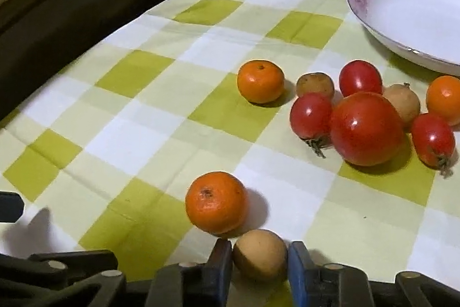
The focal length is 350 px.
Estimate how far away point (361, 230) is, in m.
0.18
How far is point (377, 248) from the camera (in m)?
0.17
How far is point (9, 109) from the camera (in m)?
0.31
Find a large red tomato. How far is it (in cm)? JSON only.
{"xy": [366, 126], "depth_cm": 18.2}
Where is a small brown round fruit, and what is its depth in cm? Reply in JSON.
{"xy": [258, 249], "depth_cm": 14.2}
